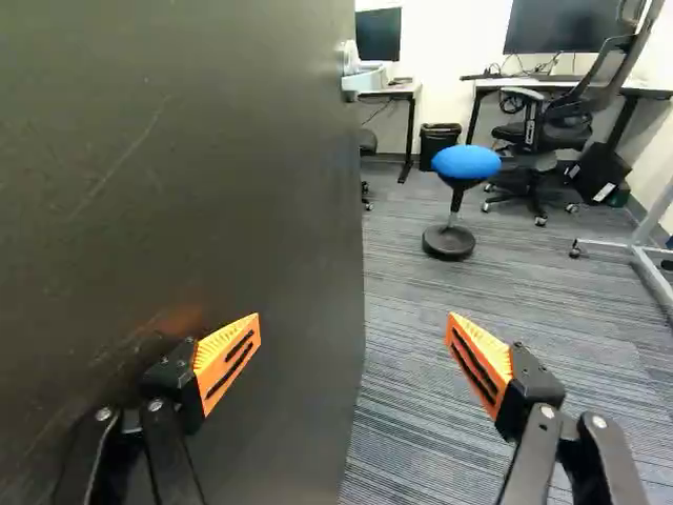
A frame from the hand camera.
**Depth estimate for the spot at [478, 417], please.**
~89 centimeters

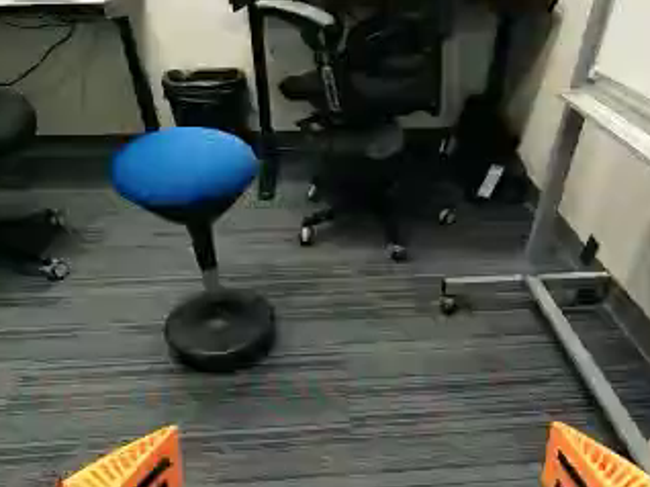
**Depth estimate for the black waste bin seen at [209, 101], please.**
~241 centimeters

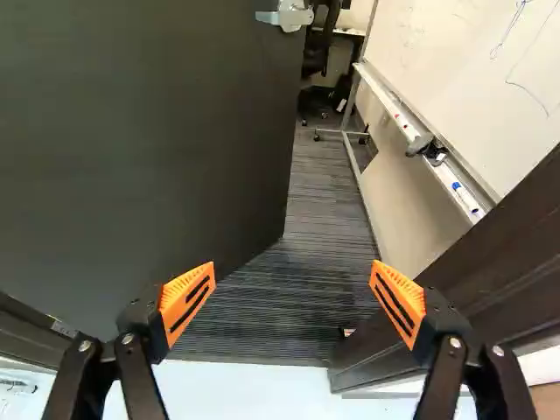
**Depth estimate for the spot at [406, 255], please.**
~107 centimeters

